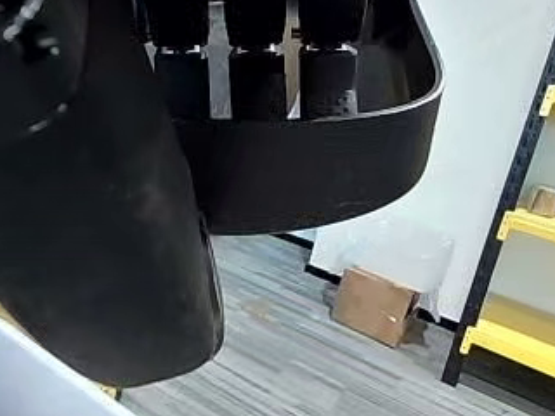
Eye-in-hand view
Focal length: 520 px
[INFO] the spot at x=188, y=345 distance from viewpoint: 107 mm
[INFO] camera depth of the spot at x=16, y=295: 81 mm
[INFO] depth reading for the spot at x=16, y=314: 86 mm
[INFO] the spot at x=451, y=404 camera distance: 1622 mm
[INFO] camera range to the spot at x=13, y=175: 61 mm
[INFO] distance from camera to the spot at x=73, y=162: 63 mm
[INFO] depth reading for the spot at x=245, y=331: 1643 mm
